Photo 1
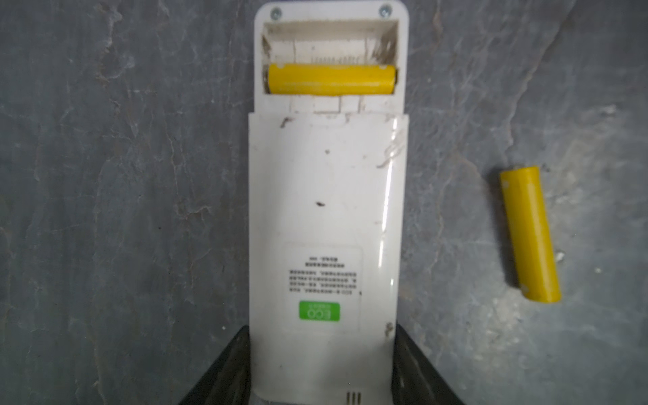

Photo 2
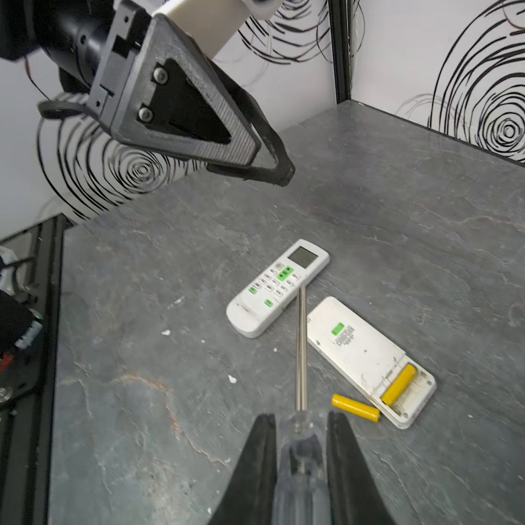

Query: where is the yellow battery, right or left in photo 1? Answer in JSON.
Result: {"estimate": "right"}
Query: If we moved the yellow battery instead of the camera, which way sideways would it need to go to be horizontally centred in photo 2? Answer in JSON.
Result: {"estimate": "left"}
